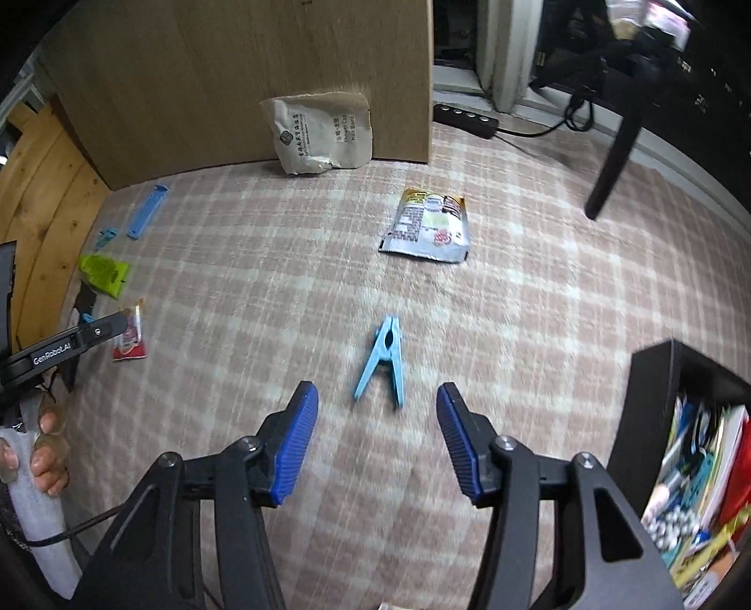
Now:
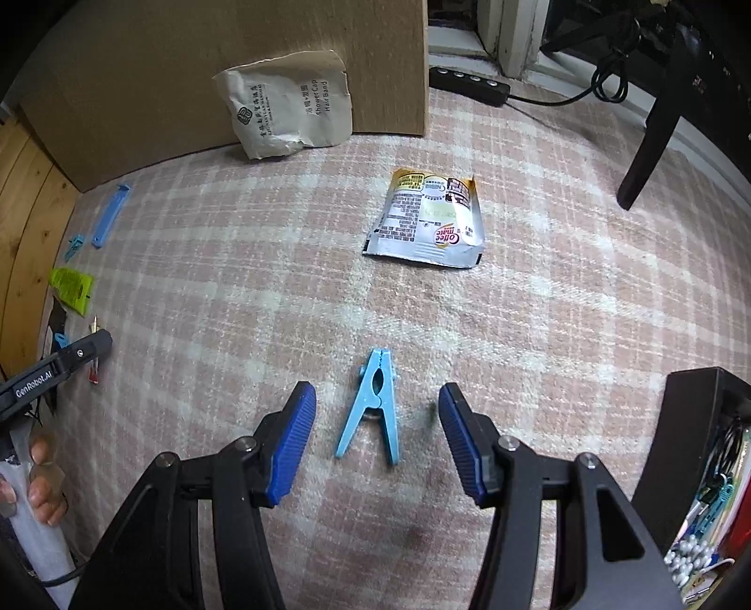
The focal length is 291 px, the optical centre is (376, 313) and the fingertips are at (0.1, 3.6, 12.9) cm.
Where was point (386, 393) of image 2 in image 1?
[395, 348]
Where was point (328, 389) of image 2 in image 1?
[349, 350]
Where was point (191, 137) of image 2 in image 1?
[232, 150]
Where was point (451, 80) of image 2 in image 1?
[451, 116]
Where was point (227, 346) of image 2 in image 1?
[265, 319]
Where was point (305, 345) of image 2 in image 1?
[332, 317]
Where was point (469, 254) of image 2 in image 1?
[458, 252]
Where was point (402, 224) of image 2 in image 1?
[409, 229]
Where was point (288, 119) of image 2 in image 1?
[322, 144]
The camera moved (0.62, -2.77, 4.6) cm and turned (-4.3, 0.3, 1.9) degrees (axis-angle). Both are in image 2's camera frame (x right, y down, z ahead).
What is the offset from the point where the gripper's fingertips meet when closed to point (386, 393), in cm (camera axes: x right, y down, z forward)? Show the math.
In image 1: (395, 348)
Lens distortion: small
Without the rotation = (395, 348) rotated by (4.3, -0.3, -1.9) degrees = (394, 325)
Shift in y = 325 - 393 = -68 px
Pixels from centre = 325 - 313 = 12 px
Depth = (focal length × move down - pixels from centre × move ahead) / shift = (291 × (-2.77) - 12 × 4.6) / (-68) = (-806.07 - 55.2) / (-68) = -861.27 / (-68) = 12.7 cm
Right of the camera = (x - centre x) × depth / focal length = (386 - 376) × 12.7 / 291 = 0.4 cm
Down from the camera = (y - centre y) × depth / focal length = (393 - 313) × 12.7 / 291 = 3.5 cm
Offset = (right, down, depth) - fingertips = (0.4, 3.5, 12.7) - (0.1, 3.6, 12.9) = (0.3, -0.1, -0.2) cm
Would the fingertips close on that exact spot? yes
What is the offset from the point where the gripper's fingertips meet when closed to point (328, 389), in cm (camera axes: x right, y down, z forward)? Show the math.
In image 1: (349, 350)
Lens distortion: small
Without the rotation = (349, 350) rotated by (4.3, -0.3, -1.9) degrees = (349, 329)
Shift in y = 329 - 389 = -60 px
Pixels from centre = 329 - 313 = 16 px
Depth = (focal length × move down - pixels from centre × move ahead) / shift = (291 × (-2.77) - 16 × 4.6) / (-60) = (-806.07 - 73.6) / (-60) = -879.67 / (-60) = 14.7 cm
Right of the camera ≈ -2.5 cm
Down from the camera ≈ 4.0 cm
Offset = (right, down, depth) - fingertips = (-2.5, 4.0, 14.7) - (0.1, 3.6, 12.9) = (-2.6, 0.4, 1.8) cm
Would the fingertips close on that exact spot? no
